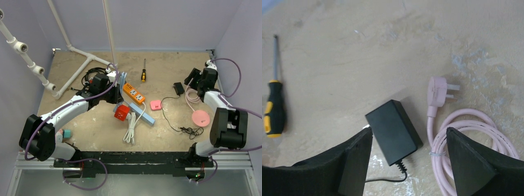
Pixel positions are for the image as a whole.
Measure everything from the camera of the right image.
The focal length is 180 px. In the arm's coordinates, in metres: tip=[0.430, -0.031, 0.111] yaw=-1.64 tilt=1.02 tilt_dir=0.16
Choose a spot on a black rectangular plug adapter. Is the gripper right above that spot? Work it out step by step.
Black rectangular plug adapter: at (394, 131)
Going straight down, the gripper lands at: (432, 131)
Offset right in the image ~ -0.040 m
Offset up in the image ~ -0.001 m
Image right, in the arm's axes = (cos(yaw), sin(yaw)) = (cos(-1.64), sin(-1.64)) = (-0.069, -0.998)
Image up, in the arm's axes = (-sin(yaw), cos(yaw)) = (0.998, -0.069)
Move = offset right * image right + offset up * image up = -0.040 * (-0.069, -0.998) + (-0.001) * (0.998, -0.069) = (0.002, 0.040) m
Goal = tip + move = (0.430, -0.031) + (0.002, 0.040) = (0.432, 0.009) m
Length of the move = sqrt(0.002**2 + 0.040**2) = 0.040 m
Lined up (within 0.02 m)? 0.040 >= 0.02, so no
